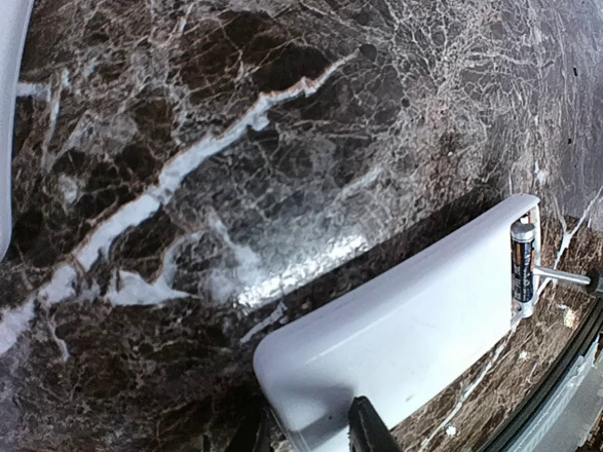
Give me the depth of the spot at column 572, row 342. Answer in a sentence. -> The camera is separated from the spot at column 572, row 342 by 0.245 metres.
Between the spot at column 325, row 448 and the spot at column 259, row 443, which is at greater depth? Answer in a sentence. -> Out of the spot at column 325, row 448 and the spot at column 259, row 443, the one further from the camera is the spot at column 325, row 448.
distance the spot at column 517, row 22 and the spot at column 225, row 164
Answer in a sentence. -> The distance separating the spot at column 517, row 22 and the spot at column 225, row 164 is roughly 0.163 metres.
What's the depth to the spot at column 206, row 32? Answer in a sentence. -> From the viewpoint of this photo, the spot at column 206, row 32 is 0.075 metres away.
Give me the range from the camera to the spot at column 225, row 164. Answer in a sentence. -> The spot at column 225, row 164 sits 0.084 metres from the camera.
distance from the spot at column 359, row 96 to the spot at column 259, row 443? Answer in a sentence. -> The distance of the spot at column 359, row 96 from the spot at column 259, row 443 is about 0.096 metres.
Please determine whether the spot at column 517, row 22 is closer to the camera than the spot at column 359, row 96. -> no
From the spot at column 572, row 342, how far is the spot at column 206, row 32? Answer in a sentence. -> The direct distance between the spot at column 572, row 342 and the spot at column 206, row 32 works out to 0.356 metres.
